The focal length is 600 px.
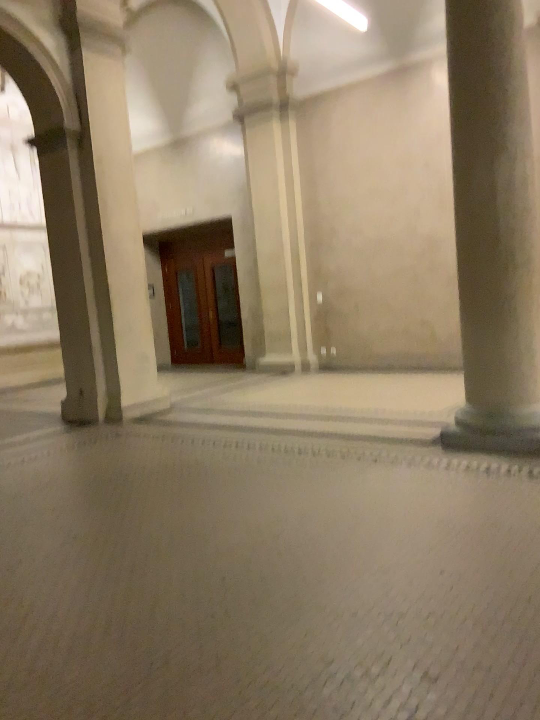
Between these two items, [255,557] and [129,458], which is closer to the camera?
[255,557]

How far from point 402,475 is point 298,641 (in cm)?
188

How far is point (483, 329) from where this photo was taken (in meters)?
4.16

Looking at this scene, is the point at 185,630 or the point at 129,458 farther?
the point at 129,458

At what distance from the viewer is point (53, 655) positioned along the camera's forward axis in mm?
2033

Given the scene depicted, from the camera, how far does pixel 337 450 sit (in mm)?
4445

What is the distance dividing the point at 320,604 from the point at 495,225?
2895 millimetres

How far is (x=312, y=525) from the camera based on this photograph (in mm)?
2980

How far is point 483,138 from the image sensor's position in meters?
4.03

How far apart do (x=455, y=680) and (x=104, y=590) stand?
1426 millimetres

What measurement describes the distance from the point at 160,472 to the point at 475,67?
348 cm

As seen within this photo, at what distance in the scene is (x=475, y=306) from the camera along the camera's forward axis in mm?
4168

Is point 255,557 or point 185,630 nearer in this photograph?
point 185,630

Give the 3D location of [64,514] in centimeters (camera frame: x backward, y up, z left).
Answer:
(-349, -95, 119)

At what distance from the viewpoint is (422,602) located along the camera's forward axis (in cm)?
217

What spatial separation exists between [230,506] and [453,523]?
1204 mm

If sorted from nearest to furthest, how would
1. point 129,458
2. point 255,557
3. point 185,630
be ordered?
1. point 185,630
2. point 255,557
3. point 129,458

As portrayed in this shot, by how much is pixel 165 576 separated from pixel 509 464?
2276 mm

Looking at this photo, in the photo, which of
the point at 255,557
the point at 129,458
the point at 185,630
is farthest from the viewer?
the point at 129,458

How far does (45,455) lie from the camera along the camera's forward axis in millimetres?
4949

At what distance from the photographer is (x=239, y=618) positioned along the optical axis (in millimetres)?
2160

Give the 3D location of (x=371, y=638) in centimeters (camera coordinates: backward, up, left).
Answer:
(-197, -94, -34)

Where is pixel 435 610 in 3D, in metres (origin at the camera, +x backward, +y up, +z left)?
(-2.11, -0.91, -0.59)
